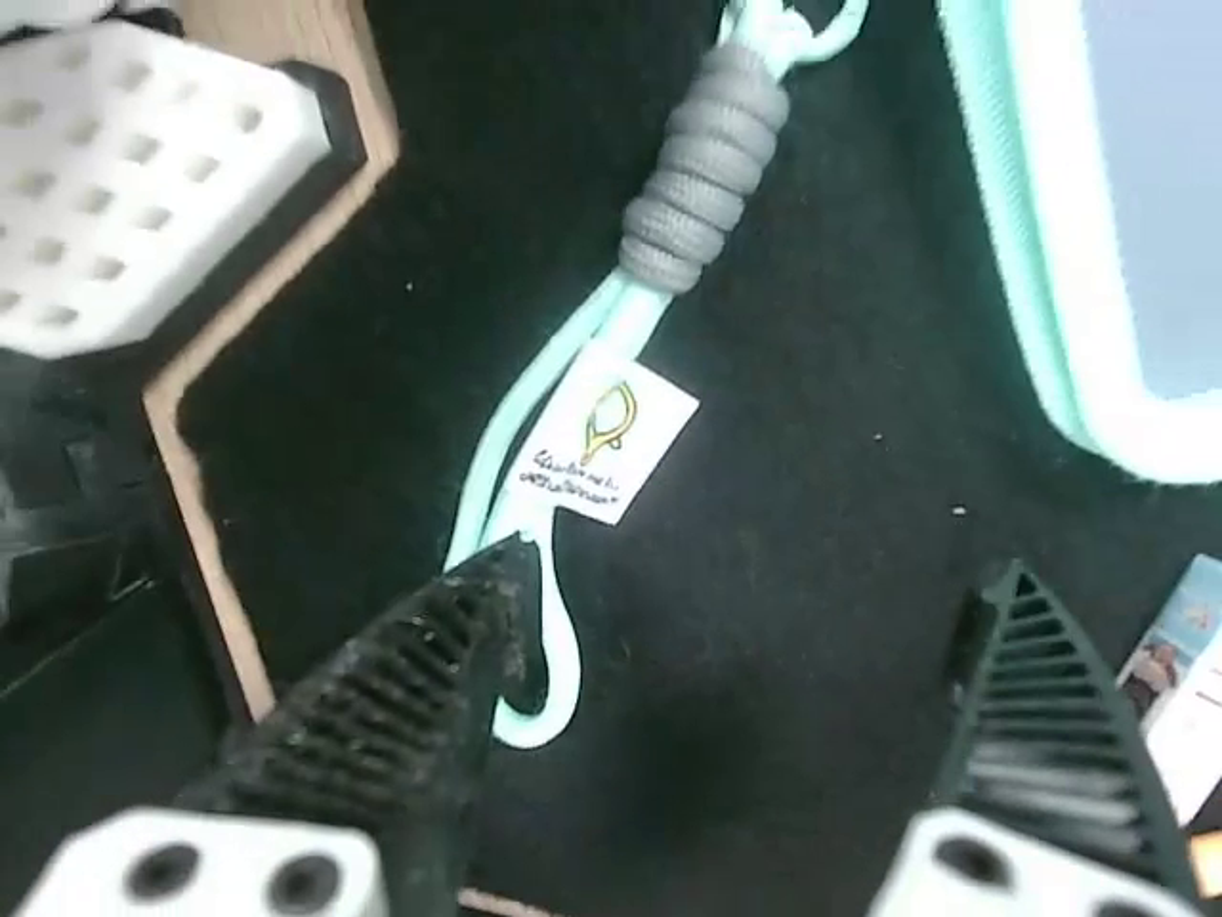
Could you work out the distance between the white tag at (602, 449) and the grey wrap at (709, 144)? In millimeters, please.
Approximately 56 millimeters

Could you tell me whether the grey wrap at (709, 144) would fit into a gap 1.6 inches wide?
Yes

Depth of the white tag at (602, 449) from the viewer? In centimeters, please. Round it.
Approximately 16 centimeters

